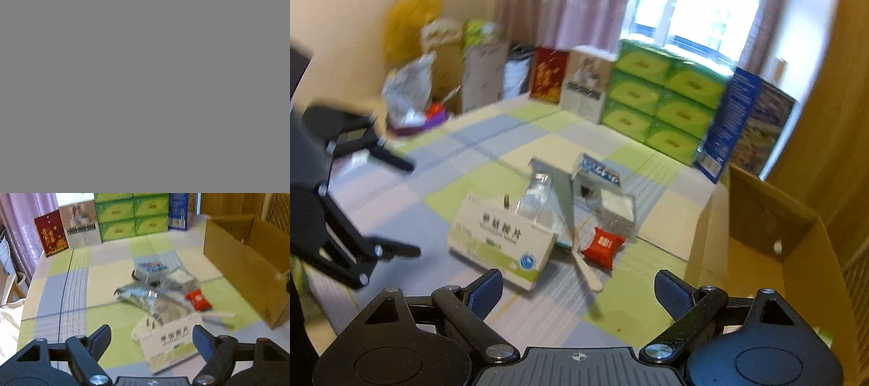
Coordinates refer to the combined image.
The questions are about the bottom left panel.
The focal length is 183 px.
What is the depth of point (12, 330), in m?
0.67
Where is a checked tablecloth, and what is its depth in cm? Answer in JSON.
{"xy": [66, 285], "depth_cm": 49.3}
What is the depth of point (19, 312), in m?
0.75
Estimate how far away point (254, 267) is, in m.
0.36
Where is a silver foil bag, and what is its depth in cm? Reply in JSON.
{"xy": [141, 297], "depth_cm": 38.8}
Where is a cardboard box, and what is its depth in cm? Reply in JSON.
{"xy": [251, 258], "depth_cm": 36.2}
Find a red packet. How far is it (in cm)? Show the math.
Position in the image: (198, 299)
Edge pixels: (191, 291), (206, 311)
Apparent size = sqrt((206 - 191)^2 + (311 - 291)^2) = 25 px
Real size ≈ 5.8 cm
Distance from the camera = focal length * real size / apparent size = 183 * 5.8 / 25 = 42.5 cm
